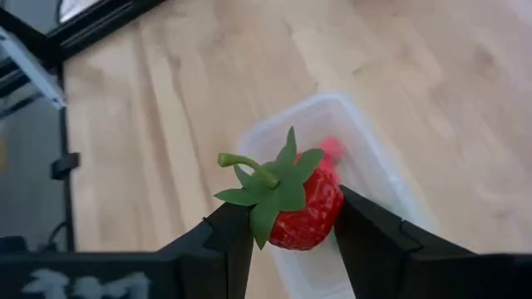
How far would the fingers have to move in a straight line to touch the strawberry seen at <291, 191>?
roughly 0.027 metres

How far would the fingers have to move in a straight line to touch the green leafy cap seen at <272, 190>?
roughly 0.025 metres

